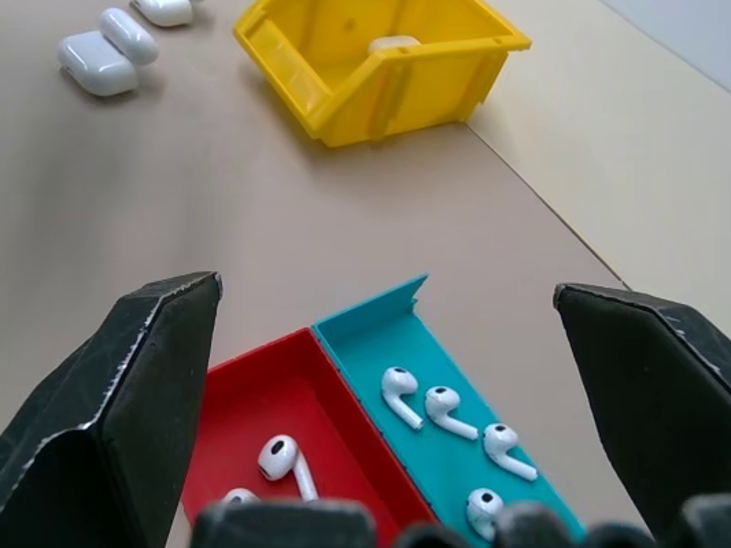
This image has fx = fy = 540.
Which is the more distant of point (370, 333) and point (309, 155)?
point (309, 155)
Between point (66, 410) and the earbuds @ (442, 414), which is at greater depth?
the earbuds @ (442, 414)
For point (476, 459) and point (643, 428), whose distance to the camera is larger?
point (476, 459)
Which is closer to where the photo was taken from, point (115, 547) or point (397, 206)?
point (115, 547)
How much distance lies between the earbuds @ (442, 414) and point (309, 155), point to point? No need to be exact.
about 19 centimeters
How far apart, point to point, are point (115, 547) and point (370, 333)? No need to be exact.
about 22 centimeters
